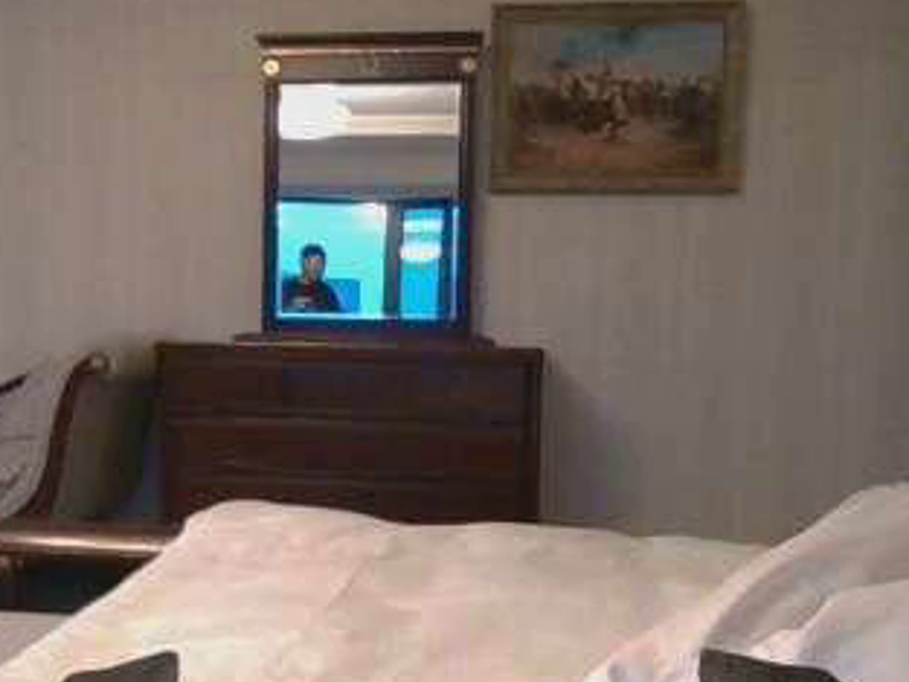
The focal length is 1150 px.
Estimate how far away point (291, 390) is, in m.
3.301
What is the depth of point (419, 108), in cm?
362.8
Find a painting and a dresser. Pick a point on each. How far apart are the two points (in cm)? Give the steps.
Painting: at (617, 100), depth ~ 358.6 cm
Dresser: at (416, 433), depth ~ 326.7 cm
Offset across the image ~ 122.1 cm
Depth offset = 358.6 - 326.7 = 31.9 cm
Distance = sqrt(offset across the image**2 + depth offset**2) = sqrt(122.1**2 + 31.9**2) = 126.2 cm
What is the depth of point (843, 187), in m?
3.533
